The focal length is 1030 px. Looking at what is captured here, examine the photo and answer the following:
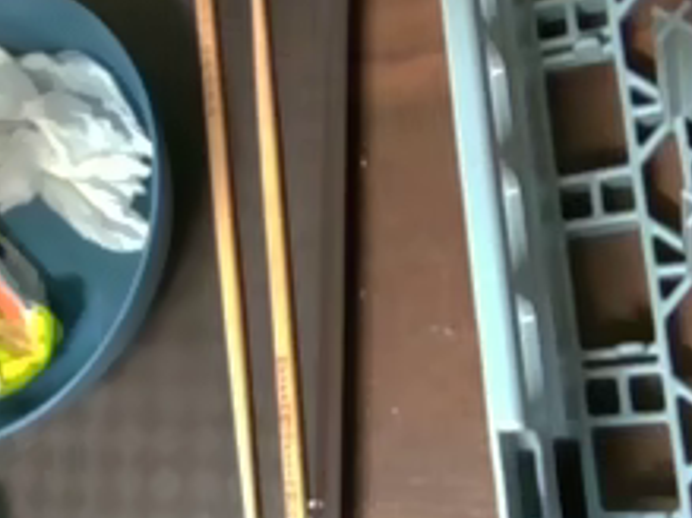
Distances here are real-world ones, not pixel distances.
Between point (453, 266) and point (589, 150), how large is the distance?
0.206 feet

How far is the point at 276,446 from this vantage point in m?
0.40

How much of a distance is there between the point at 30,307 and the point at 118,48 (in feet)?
0.38

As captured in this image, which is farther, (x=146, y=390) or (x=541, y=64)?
(x=146, y=390)

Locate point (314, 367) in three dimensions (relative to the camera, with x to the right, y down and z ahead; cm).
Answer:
(-1.3, 4.2, 39.5)

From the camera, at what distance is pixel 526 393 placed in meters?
0.28

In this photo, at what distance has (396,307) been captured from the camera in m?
0.40

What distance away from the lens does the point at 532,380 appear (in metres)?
0.30

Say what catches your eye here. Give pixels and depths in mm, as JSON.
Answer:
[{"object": "rack", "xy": [475, 90], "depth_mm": 296}]

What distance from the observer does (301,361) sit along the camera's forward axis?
0.40 meters

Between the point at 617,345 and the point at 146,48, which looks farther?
the point at 146,48

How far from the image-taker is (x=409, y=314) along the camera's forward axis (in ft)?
1.29

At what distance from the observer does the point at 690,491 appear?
33.9cm

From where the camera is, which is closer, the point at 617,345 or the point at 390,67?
the point at 617,345

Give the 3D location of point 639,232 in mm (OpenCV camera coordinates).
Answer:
(97, -9, 364)

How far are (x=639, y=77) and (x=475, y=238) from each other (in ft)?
0.39

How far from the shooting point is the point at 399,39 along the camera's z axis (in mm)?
415

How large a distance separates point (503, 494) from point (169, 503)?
0.18 metres
